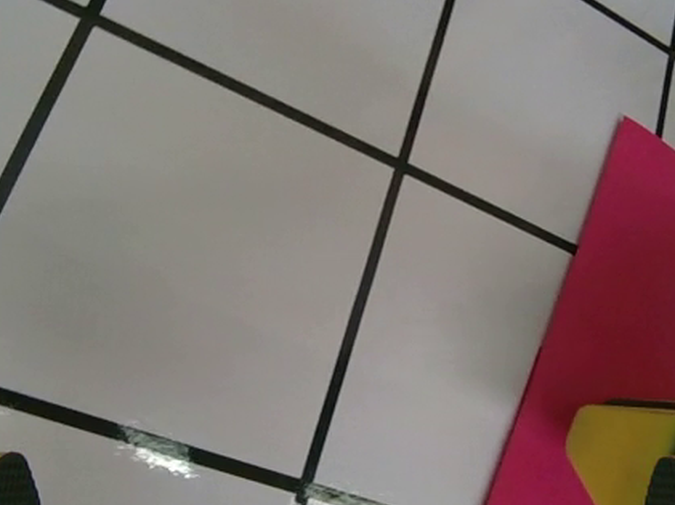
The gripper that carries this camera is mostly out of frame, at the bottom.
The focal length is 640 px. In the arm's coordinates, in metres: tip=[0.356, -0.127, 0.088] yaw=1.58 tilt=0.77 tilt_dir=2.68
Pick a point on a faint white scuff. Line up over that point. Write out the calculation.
Faint white scuff: at (162, 454)
Spot straight below the gripper: (217, 442)
Offset right in the picture ≈ -0.014 m
Offset up in the picture ≈ -0.002 m
Picture right, in the arm's axes = (cos(yaw), sin(yaw)) = (cos(1.58), sin(1.58)) = (-0.009, 1.000)
Picture up, in the arm's axes = (-sin(yaw), cos(yaw)) = (-1.000, -0.009)
Move = offset right × picture right + offset up × picture up = -0.014 × (-0.009, 1.000) + (-0.002) × (-1.000, -0.009) = (0.002, -0.014) m
New position = tip + move = (0.356, -0.127) + (0.002, -0.014) = (0.358, -0.141) m
Length of the move = √(0.002² + (-0.014)²) = 0.014 m
Lined up before the move (within 0.02 m)? 0.014 < 0.02, so yes
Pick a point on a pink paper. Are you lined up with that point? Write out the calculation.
Pink paper: at (667, 286)
Spot straight below the gripper: (217, 442)
Offset right in the picture ≈ 0.164 m
Offset up in the picture ≈ 0.050 m
Picture right, in the arm's axes = (cos(yaw), sin(yaw)) = (cos(1.58), sin(1.58)) = (-0.009, 1.000)
Picture up, in the arm's axes = (-sin(yaw), cos(yaw)) = (-1.000, -0.009)
Move = offset right × picture right + offset up × picture up = 0.164 × (-0.009, 1.000) + 0.050 × (-1.000, -0.009) = (-0.051, 0.164) m
New position = tip + move = (0.356, -0.127) + (-0.051, 0.164) = (0.305, 0.037) m
Length of the move = √((-0.051)² + 0.164²) = 0.172 m
Lined up (within 0.02 m)? 0.172 ≥ 0.02, so no
